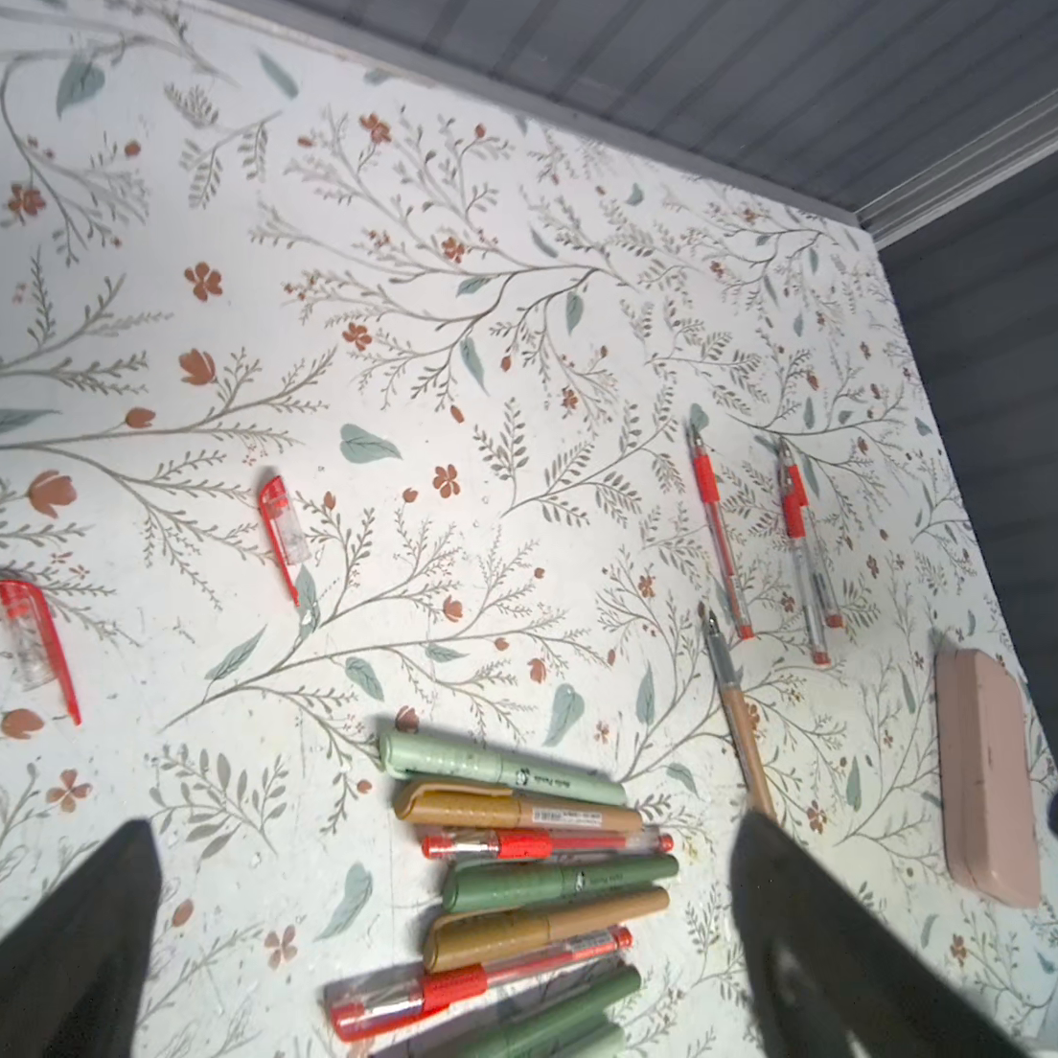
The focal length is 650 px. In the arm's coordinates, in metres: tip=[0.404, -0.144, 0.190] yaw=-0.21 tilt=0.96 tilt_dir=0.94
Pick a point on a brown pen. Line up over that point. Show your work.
Brown pen: at (470, 940)
Spot straight below the gripper: (198, 790)
Offset right in the picture ≈ 0.111 m
Offset up in the picture ≈ -0.053 m
Picture right, in the arm's axes = (cos(yaw), sin(yaw)) = (cos(-0.21), sin(-0.21)) = (0.978, -0.208)
Picture up, in the arm's axes = (-sin(yaw), cos(yaw)) = (0.208, 0.978)
Move = offset right * picture right + offset up * picture up = 0.111 * (0.978, -0.208) + (-0.053) * (0.208, 0.978) = (0.098, -0.075) m
Target = tip + move = (0.404, -0.144) + (0.098, -0.075) = (0.502, -0.219) m
Distance to move = sqrt(0.098^2 + (-0.075)^2) = 0.123 m
Lined up before the move (within 0.02 m)? 0.123 >= 0.02, so no
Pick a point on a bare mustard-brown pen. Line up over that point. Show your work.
Bare mustard-brown pen: at (437, 800)
Spot straight below the gripper: (198, 790)
Offset right in the picture ≈ 0.094 m
Offset up in the picture ≈ -0.005 m
Picture right, in the arm's axes = (cos(yaw), sin(yaw)) = (cos(-0.21), sin(-0.21)) = (0.978, -0.208)
Picture up, in the arm's axes = (-sin(yaw), cos(yaw)) = (0.208, 0.978)
Move = offset right * picture right + offset up * picture up = 0.094 * (0.978, -0.208) + (-0.005) * (0.208, 0.978) = (0.091, -0.024) m
Target = tip + move = (0.404, -0.144) + (0.091, -0.024) = (0.495, -0.168) m
Distance to move = sqrt(0.091^2 + (-0.024)^2) = 0.094 m
Lined up before the move (within 0.02 m)? 0.094 >= 0.02, so no
